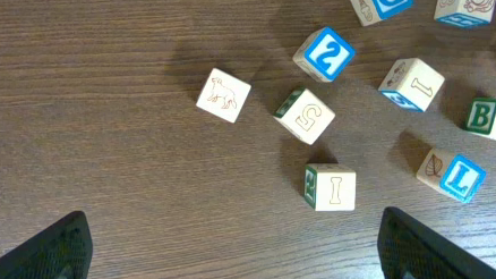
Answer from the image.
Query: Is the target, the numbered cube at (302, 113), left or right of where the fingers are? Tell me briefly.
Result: Right, judging by the image.
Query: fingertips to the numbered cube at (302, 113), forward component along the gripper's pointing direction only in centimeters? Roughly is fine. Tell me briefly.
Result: 17 cm along the approach axis.
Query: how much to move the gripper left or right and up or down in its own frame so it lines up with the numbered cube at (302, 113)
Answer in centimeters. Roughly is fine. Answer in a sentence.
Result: Shift 5 cm to the right and 6 cm down.
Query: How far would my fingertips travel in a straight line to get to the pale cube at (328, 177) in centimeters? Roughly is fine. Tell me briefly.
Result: 19 cm, roughly.
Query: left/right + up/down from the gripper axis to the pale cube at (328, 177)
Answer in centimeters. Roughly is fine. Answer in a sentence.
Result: To center the pale cube at (328, 177) on the tool axis, the gripper moves 7 cm to the right and 10 cm down.
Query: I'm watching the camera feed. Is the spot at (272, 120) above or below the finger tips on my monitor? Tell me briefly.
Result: In the photo, the spot at (272, 120) is above the finger tips.
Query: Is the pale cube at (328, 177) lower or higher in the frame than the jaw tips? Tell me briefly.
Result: In the frame, the pale cube at (328, 177) appears higher than the jaw tips.
